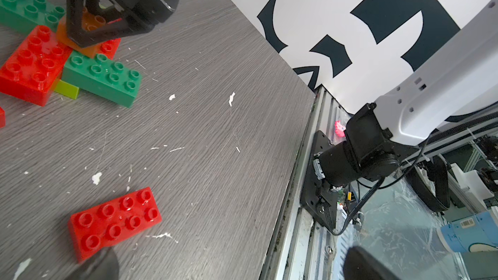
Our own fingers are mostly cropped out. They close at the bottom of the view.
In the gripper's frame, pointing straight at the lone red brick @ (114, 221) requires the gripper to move down.
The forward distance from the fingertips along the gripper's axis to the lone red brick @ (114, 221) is 7.5 cm.
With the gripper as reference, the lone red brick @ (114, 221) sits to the left.
